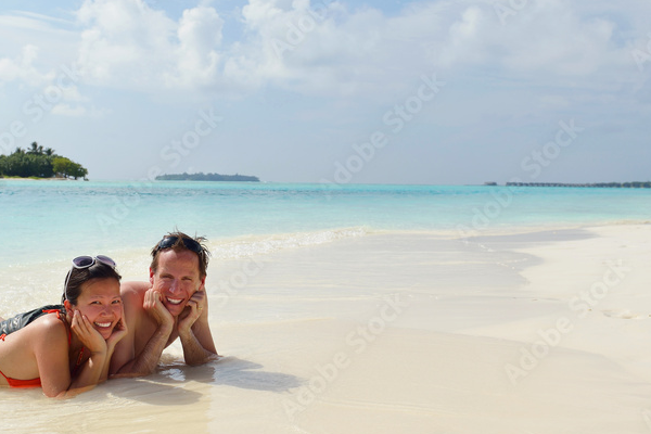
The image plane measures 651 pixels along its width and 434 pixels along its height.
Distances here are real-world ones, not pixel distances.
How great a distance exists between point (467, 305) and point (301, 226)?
521 inches

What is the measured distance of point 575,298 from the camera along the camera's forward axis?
8103mm

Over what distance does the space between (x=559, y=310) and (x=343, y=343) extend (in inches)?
113

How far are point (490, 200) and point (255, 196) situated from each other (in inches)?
828

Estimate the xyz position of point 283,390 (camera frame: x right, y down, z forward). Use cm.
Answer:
(-31, 121, 449)

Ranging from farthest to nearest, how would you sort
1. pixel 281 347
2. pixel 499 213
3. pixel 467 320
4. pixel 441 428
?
pixel 499 213 > pixel 467 320 > pixel 281 347 > pixel 441 428

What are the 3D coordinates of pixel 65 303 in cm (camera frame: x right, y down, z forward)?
(-183, 61, 427)

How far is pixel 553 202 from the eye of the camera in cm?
5039

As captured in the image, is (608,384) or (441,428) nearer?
(441,428)

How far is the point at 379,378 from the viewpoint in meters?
4.75

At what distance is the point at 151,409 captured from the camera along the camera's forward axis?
4006mm

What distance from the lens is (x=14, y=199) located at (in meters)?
35.5

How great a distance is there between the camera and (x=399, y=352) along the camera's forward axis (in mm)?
5508

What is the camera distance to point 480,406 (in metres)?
4.14

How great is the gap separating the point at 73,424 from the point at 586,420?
3.02 m

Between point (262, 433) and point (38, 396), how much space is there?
5.74 feet

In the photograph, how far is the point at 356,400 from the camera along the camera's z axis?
4237 millimetres

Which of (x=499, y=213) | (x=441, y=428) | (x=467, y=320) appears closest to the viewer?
(x=441, y=428)

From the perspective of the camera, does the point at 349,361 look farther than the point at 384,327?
No

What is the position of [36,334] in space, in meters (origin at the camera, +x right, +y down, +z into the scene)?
(-2.06, 0.84, 4.32)

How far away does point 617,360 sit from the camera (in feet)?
17.6

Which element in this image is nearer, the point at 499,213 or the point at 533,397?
the point at 533,397

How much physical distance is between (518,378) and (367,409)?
1.34 m
